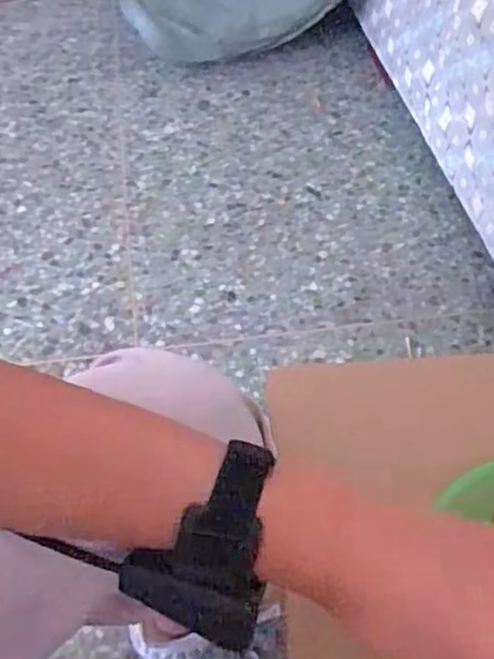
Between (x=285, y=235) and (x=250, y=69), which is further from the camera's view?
(x=250, y=69)

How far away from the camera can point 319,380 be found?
0.497 metres

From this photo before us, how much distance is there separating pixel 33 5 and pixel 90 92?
16.52 inches

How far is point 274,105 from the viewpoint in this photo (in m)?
1.346

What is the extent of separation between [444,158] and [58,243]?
0.686 m

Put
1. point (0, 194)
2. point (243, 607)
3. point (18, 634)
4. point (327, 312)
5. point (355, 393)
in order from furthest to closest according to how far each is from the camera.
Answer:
1. point (0, 194)
2. point (327, 312)
3. point (355, 393)
4. point (18, 634)
5. point (243, 607)

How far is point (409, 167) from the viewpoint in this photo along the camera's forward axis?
4.006 ft

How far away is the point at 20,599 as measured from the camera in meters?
0.387

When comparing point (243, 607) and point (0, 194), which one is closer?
point (243, 607)

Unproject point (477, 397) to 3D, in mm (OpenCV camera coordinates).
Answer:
(168, 46, 483)

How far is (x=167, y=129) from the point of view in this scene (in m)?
1.287

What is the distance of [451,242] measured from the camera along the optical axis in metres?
1.148

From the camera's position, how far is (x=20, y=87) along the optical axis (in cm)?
136.3

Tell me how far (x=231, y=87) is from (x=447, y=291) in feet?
2.110

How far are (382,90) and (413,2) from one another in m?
0.232

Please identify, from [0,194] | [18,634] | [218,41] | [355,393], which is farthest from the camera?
[218,41]

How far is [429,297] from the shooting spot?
42.75 inches

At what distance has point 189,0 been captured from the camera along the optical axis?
1.377 m

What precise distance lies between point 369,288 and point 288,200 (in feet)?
0.767

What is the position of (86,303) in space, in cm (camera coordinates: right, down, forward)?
(-25.6, -4.8, 107.1)

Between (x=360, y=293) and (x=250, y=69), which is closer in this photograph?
(x=360, y=293)

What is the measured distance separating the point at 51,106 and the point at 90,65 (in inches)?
7.59

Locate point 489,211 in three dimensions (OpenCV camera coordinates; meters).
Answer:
(0.382, -0.190, 1.007)
